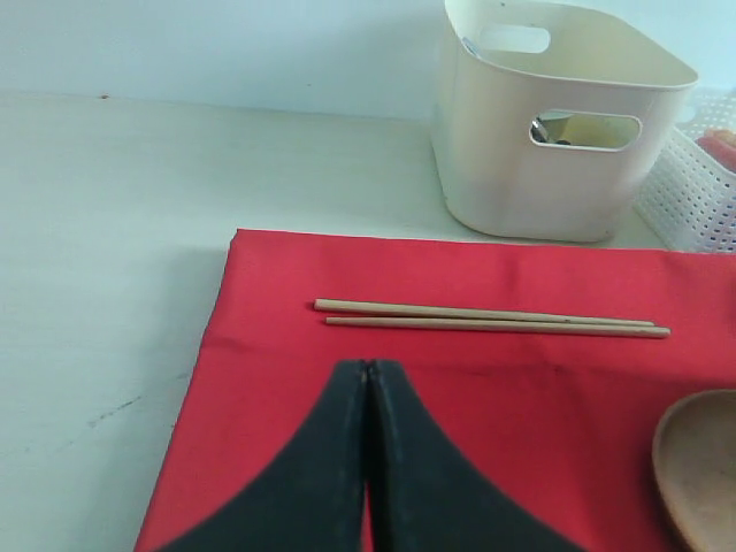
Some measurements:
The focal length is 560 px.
Operator: How far is the cloth at x=276, y=378 from where the picture was taken?
Robot: Its depth is about 32.1 cm.
Operator: How far is the bin at x=539, y=173 from where the picture was taken?
Robot: Looks like 43.4 cm.
Operator: So how far away from us is the chopsticks at x=484, y=317 in this picture?
Robot: It's about 38.1 cm away.
Operator: which one is more distant the spot at x=646, y=119 or the spot at x=654, y=386
Robot: The spot at x=646, y=119 is further.
Operator: Tell me by how much the spot at x=442, y=183 is farther from the camera than the spot at x=299, y=250.
Robot: Looks like 11.6 cm.
Operator: need distance the spot at x=654, y=386 to the cloth at x=276, y=378
Robot: The distance is about 22.8 cm.
